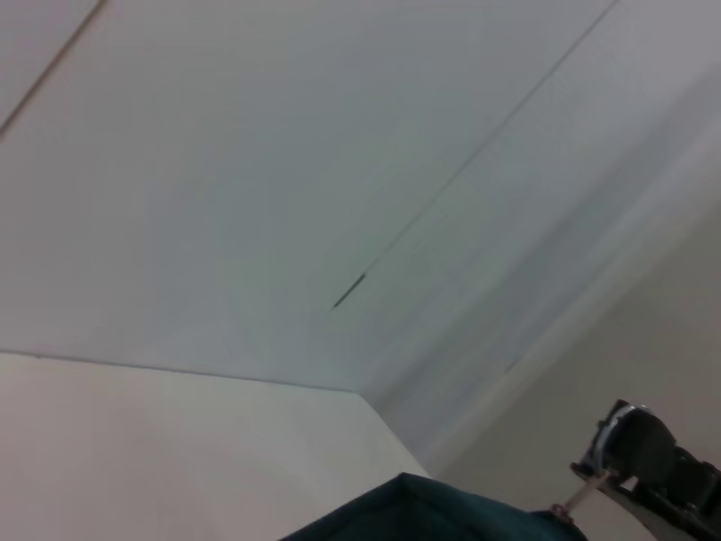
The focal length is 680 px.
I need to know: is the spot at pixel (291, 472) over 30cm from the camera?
yes
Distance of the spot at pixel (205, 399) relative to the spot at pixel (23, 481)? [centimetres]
21.2cm
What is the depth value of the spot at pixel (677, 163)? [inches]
41.1in
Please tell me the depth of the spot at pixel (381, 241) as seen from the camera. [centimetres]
60.3cm
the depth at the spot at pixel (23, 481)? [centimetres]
33.6cm
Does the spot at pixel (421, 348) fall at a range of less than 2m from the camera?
yes
